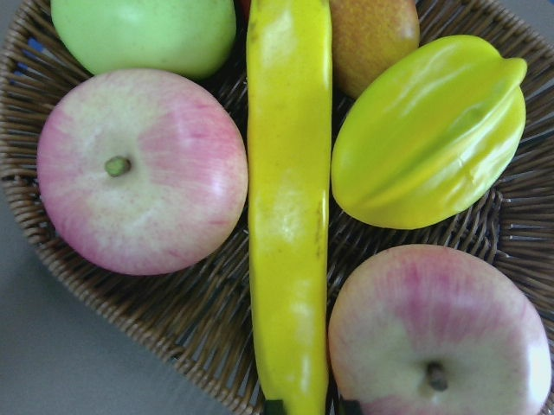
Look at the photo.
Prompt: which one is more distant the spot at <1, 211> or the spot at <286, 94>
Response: the spot at <1, 211>

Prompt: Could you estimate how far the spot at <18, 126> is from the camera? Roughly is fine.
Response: 18cm

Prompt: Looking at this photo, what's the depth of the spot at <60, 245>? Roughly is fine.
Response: 18cm

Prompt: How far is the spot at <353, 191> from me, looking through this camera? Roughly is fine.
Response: 17cm

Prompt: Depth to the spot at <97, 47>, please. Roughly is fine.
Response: 16cm

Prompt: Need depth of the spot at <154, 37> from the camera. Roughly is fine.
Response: 16cm

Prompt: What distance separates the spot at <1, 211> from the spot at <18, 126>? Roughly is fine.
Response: 6cm

